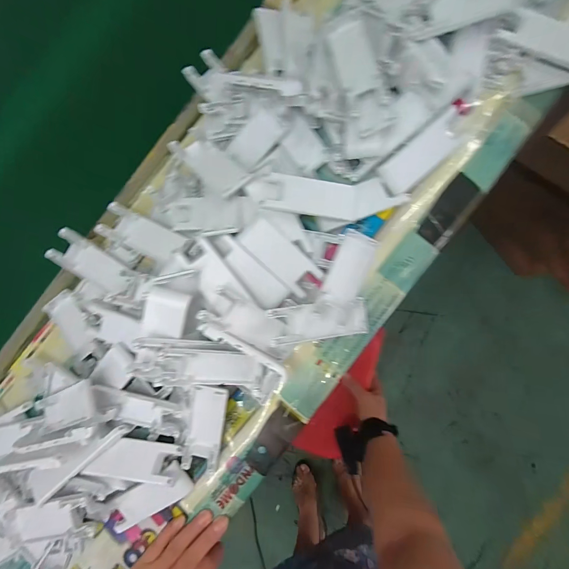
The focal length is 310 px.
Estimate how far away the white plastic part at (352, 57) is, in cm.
32.5
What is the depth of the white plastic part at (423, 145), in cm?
33.3
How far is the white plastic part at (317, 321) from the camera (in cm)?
32.9
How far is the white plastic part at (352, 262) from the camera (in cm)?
33.6
